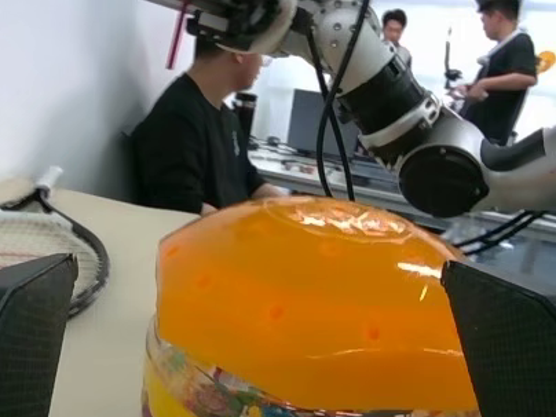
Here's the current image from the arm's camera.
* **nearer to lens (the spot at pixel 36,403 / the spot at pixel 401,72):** spot at pixel 36,403
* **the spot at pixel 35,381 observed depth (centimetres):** 7.5
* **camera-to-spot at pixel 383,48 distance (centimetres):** 41.3
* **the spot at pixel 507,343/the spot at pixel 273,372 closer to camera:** spot at pixel 507,343
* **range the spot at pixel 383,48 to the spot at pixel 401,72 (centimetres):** 2.3
